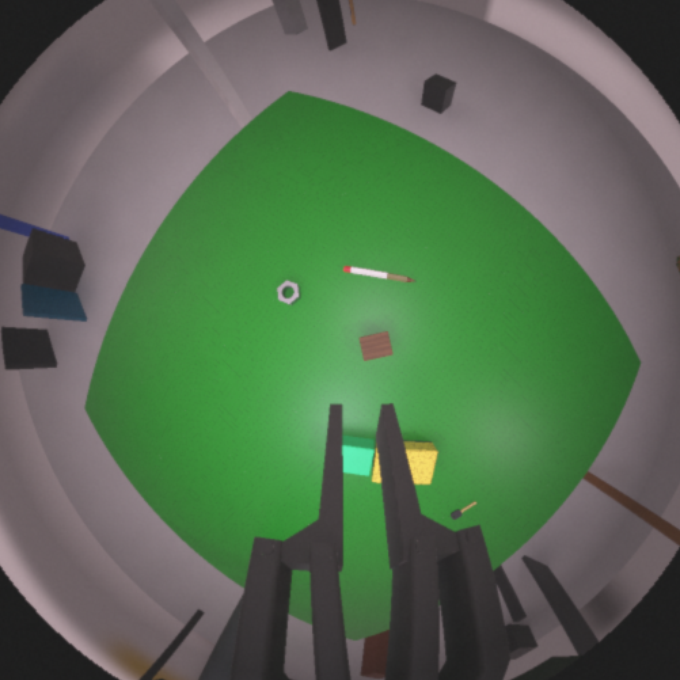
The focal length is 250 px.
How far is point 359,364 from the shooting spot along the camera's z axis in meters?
0.374

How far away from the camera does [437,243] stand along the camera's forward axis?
1.181 feet

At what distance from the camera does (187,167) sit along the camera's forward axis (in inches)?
48.54

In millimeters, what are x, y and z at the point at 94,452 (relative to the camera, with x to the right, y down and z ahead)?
(-2242, 1057, 1355)

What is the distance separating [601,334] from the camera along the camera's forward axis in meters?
0.311

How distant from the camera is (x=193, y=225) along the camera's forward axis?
41.8cm

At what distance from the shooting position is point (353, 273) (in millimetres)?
376

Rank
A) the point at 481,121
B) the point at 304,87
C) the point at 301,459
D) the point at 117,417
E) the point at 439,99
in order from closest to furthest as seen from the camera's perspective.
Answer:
1. the point at 301,459
2. the point at 117,417
3. the point at 439,99
4. the point at 481,121
5. the point at 304,87

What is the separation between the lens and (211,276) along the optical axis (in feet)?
1.341

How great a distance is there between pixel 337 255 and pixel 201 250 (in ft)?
0.876

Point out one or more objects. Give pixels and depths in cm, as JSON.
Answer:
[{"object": "pencil", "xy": [378, 274], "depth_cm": 36.3}, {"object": "block", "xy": [376, 346], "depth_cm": 33.9}, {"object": "sponge", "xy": [418, 462], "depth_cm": 32.0}, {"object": "nut", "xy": [285, 288], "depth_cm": 38.0}, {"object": "key", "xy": [459, 512], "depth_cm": 34.3}]

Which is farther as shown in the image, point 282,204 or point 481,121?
point 481,121

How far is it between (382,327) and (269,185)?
33.4 centimetres

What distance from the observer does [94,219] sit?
140.0 cm

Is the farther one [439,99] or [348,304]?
[439,99]

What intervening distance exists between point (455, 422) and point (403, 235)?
305mm

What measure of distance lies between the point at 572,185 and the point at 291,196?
1.831m

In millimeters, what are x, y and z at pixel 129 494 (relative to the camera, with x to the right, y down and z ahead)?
(-1730, 1302, 1287)
